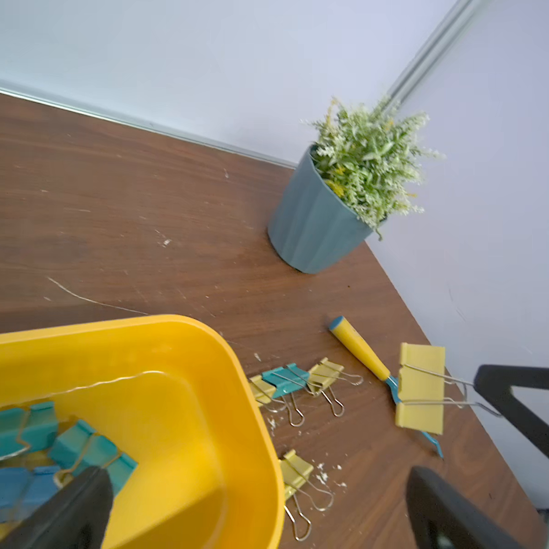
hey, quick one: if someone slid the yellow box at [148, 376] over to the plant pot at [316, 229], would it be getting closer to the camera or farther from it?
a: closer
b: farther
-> b
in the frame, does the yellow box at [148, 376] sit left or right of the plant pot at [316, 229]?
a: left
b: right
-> a
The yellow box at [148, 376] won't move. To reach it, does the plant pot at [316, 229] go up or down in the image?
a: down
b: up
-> a
